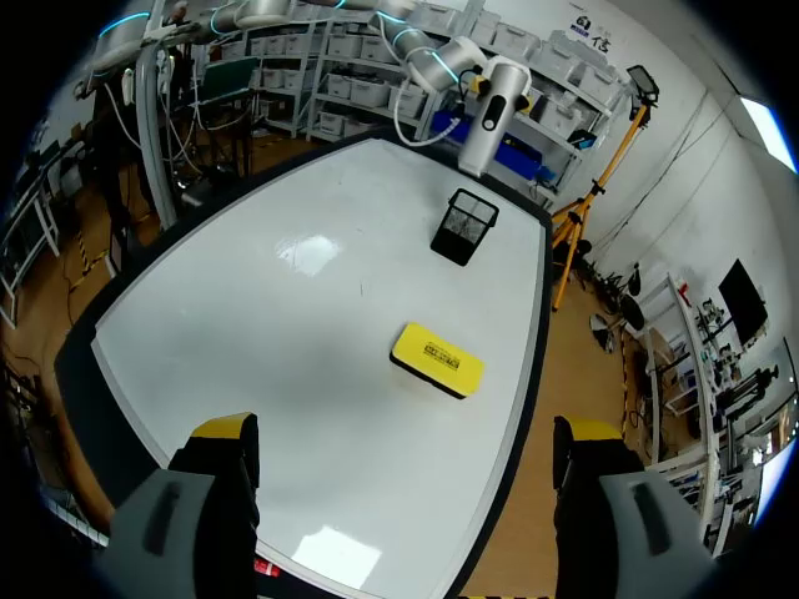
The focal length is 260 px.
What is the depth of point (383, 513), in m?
0.205
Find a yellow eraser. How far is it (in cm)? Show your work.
Pixel: (431, 358)
Opposite edges: (398, 338), (479, 386)
Apparent size = sqrt((479 - 398)^2 + (386 - 338)^2) = 94 px
True size: about 11.2 cm
Distance = focal length * true size / apparent size = 260 * 11.2 / 94 = 31.0 cm
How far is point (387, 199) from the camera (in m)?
0.507
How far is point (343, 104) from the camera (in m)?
1.791
